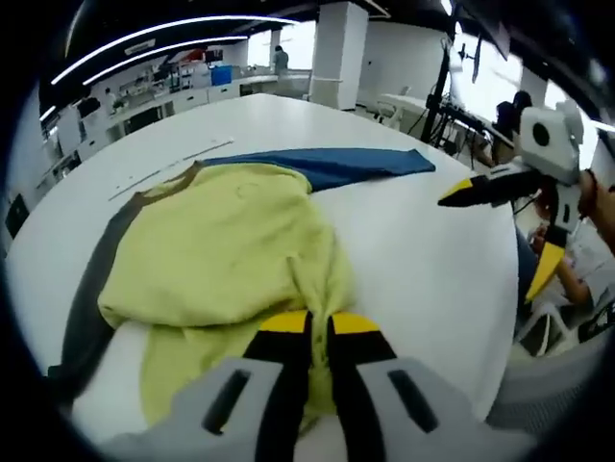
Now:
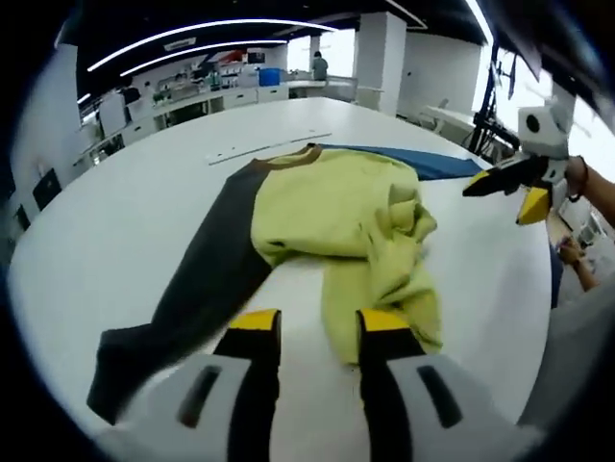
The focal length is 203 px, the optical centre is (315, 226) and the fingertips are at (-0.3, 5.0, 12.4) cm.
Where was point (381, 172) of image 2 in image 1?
[260, 191]
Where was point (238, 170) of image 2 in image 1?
[120, 209]
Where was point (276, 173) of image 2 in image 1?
[147, 209]
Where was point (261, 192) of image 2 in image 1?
[126, 237]
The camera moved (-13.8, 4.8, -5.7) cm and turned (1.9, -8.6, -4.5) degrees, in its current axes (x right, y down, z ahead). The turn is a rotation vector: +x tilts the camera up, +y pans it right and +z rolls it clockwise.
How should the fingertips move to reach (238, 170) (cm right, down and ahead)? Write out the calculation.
Match in image 1: (120, 209)
Lens distortion: too large to triangulate
Estimated depth ≈ 29.9 cm
Right of the camera ≈ -12.3 cm
Down from the camera ≈ -8.8 cm
From the fingertips = (right, down, depth) - fingertips = (-12.3, -8.8, 29.9) - (-0.3, 5.0, 12.4) = (-12.0, -13.8, 17.5) cm
Between the fingers? no
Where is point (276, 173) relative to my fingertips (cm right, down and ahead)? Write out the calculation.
Match in image 1: (147, 209)
Lens distortion: too large to triangulate
Estimated depth ≈ 29.2 cm
Right of the camera ≈ -5.9 cm
Down from the camera ≈ -7.8 cm
From the fingertips = (right, down, depth) - fingertips = (-5.9, -7.8, 29.2) - (-0.3, 5.0, 12.4) = (-5.6, -12.8, 16.8) cm
Between the fingers? no
